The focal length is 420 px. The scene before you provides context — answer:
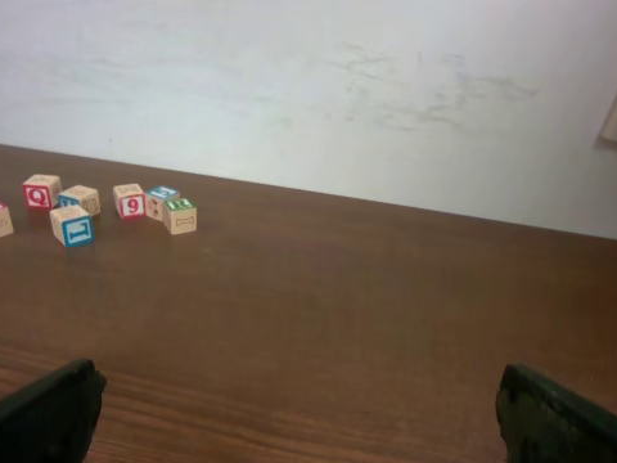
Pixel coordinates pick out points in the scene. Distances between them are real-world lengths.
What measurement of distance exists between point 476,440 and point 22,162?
0.665 m

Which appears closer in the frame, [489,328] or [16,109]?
[489,328]

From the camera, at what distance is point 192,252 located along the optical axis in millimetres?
450

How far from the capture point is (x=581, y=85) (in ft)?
1.754

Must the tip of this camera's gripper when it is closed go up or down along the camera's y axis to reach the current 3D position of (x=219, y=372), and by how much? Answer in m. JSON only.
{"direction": "down", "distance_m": 0.072}

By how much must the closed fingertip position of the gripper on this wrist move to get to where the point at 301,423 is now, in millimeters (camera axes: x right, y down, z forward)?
(-2, 97, 190)

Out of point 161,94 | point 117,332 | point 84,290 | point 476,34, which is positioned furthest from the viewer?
point 161,94

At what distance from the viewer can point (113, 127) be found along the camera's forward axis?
2.031ft

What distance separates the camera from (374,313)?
0.403m

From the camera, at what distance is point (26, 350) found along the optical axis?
305 mm

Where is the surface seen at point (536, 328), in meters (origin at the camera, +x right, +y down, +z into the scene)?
(0.225, 0.096, 0.416)

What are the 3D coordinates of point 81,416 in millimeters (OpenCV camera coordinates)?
(-48, 39, 86)

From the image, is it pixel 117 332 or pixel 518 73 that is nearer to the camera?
pixel 117 332

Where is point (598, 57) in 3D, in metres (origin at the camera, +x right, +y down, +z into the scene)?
(0.356, -0.214, 0.517)

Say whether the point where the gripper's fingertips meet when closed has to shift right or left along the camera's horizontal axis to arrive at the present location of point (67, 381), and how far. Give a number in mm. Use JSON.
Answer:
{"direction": "left", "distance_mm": 45}

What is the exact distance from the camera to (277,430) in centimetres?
27.8

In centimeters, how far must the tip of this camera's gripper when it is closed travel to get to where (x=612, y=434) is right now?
5.8

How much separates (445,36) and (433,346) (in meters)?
0.381

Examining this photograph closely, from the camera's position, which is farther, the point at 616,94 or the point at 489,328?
the point at 616,94

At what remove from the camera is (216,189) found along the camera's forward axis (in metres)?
0.603

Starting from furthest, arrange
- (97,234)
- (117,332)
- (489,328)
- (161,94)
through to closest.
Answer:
(161,94), (97,234), (489,328), (117,332)

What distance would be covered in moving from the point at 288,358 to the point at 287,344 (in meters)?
0.015

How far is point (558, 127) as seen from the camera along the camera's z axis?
561 mm

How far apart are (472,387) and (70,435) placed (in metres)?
0.322

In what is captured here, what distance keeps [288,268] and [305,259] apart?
0.093 ft

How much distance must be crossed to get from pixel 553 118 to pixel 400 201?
8.90 inches

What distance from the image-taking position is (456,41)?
1.719ft
